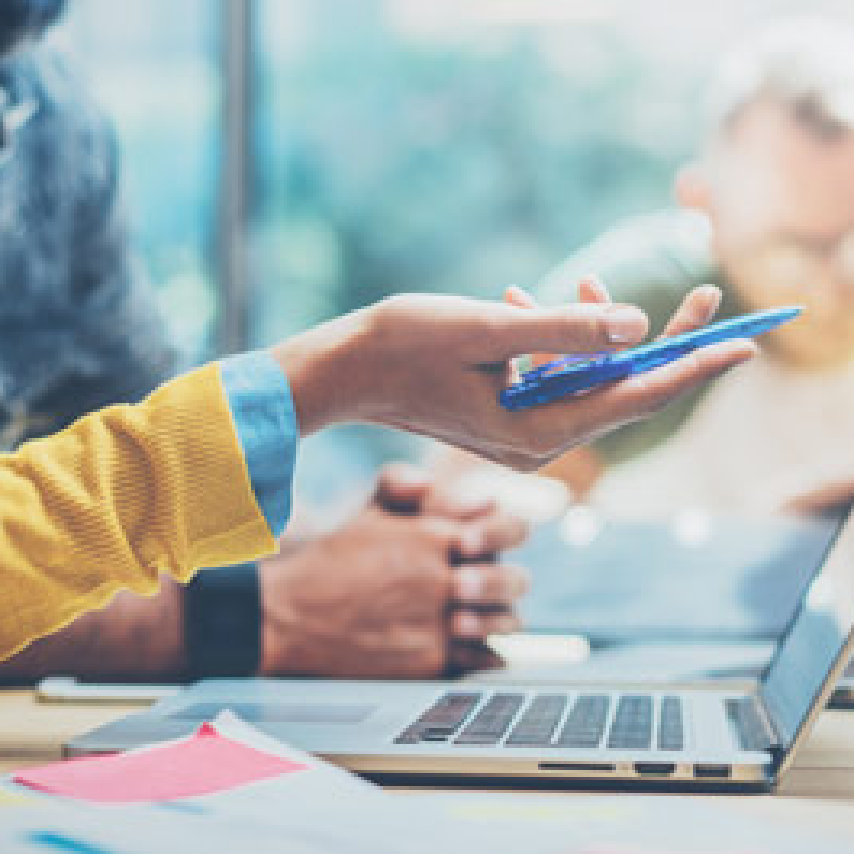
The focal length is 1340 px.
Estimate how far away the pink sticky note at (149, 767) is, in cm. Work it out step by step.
Opposite edges: (13, 778), (308, 766)
Physical size ~ 12.3 cm
Size in the image = sqrt((308 - 13)**2 + (778 - 766)**2) = 295 px
Distance = focal length * physical size / size in the image = 1340 * 12.3 / 295 = 55.9 cm
